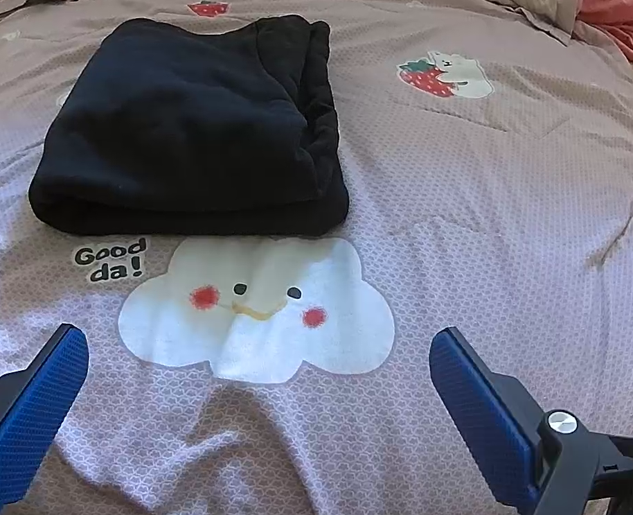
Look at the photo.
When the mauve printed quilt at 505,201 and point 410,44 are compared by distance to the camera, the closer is the mauve printed quilt at 505,201.
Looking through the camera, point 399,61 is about 39.1 cm away.
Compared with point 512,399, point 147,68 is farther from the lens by 17.8 cm.
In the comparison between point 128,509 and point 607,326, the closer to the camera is point 128,509.
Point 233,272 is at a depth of 23.5 cm.
